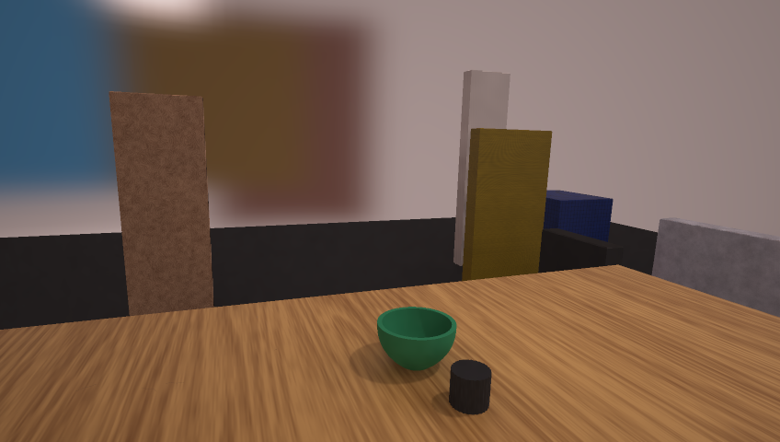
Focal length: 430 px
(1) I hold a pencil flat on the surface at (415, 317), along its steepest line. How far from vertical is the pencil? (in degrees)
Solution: 8
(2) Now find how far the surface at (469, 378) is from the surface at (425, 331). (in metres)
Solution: 0.115
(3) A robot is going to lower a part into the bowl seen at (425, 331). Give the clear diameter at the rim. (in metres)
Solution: 0.071
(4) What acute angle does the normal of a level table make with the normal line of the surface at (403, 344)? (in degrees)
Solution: 85
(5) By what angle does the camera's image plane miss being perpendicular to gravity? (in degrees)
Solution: 79
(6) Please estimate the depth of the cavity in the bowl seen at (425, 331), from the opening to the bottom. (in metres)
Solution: 0.038
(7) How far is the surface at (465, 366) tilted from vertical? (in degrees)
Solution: 90
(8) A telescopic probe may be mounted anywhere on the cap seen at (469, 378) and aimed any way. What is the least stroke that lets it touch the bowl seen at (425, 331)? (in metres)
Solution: 0.024
